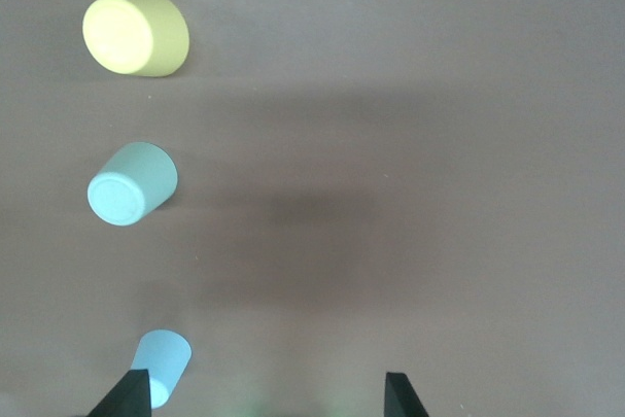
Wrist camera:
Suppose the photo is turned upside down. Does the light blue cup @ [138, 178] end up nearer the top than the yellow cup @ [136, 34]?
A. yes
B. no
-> A
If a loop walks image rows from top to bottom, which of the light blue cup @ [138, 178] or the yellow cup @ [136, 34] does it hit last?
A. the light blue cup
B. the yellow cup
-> A
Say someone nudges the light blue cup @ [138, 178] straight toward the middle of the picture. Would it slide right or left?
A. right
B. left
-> A
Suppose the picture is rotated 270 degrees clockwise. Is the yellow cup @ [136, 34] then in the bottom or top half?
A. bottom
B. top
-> A
